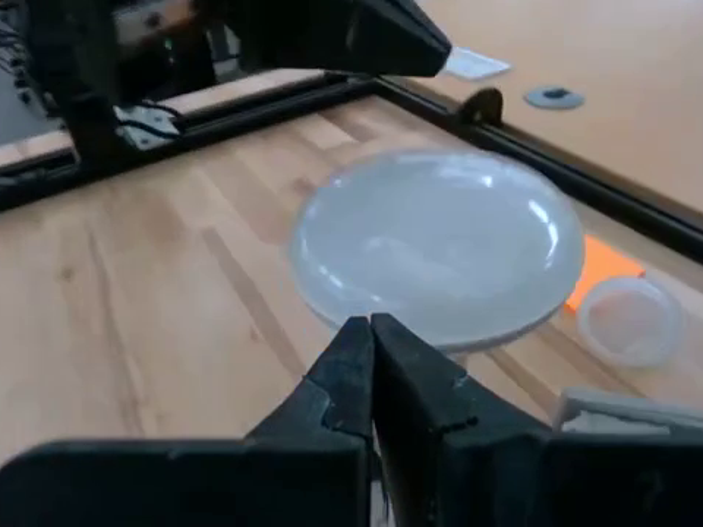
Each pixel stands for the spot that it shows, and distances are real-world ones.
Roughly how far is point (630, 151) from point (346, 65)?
1.488 feet

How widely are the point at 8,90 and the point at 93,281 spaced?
3177 mm

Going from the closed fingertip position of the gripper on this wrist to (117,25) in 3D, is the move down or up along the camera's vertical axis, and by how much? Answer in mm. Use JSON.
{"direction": "up", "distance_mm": 90}

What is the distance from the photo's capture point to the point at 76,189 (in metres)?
0.51

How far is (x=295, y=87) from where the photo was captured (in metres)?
0.66

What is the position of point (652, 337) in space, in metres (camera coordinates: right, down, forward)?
(0.180, 0.044, 0.293)

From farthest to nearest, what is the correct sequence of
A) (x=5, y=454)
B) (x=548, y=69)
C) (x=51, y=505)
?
(x=548, y=69) > (x=5, y=454) > (x=51, y=505)

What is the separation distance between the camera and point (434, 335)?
136 millimetres

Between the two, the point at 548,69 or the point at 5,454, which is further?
the point at 548,69

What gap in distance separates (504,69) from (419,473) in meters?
0.77

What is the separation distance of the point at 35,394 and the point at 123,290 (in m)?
0.10

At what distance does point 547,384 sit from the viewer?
30.3 centimetres

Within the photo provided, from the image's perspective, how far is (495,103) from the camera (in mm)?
568

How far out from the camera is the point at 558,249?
155 millimetres

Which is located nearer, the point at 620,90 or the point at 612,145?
the point at 612,145

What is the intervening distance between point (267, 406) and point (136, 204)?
29.6cm

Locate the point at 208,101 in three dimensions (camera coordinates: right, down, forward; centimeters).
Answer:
(-20.2, -22.8, 66.1)

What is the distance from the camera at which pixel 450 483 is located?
5.7cm

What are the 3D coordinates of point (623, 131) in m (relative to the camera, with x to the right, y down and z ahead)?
(0.312, -0.153, 0.563)

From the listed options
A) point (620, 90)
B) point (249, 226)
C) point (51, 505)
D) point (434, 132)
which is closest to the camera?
point (51, 505)

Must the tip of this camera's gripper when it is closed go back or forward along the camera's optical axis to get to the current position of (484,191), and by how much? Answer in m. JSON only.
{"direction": "forward", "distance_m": 0.068}

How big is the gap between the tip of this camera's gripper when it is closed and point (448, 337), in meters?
0.04

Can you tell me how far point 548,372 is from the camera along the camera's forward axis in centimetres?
30.9

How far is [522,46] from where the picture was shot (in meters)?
0.81

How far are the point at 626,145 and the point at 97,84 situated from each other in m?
0.55

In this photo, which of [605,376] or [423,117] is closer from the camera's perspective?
[605,376]

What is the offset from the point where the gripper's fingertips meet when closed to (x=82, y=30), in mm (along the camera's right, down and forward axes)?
(-88, -91, 33)
